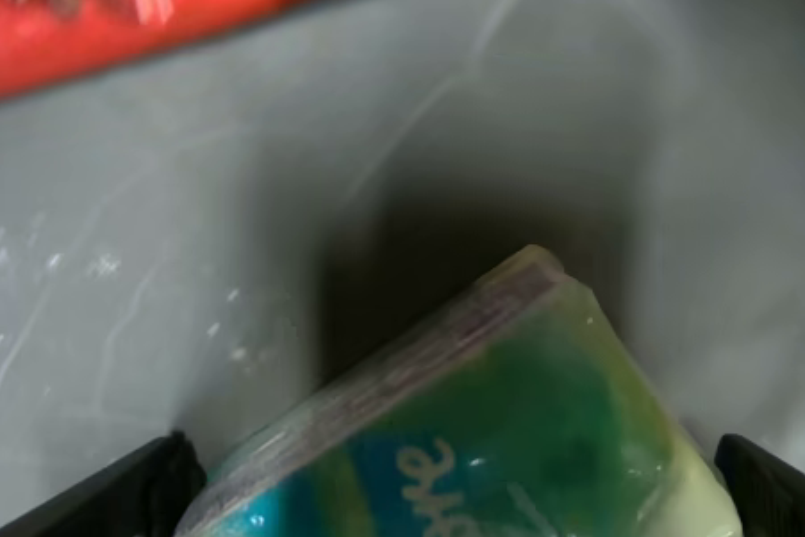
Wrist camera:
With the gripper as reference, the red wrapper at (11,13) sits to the left.
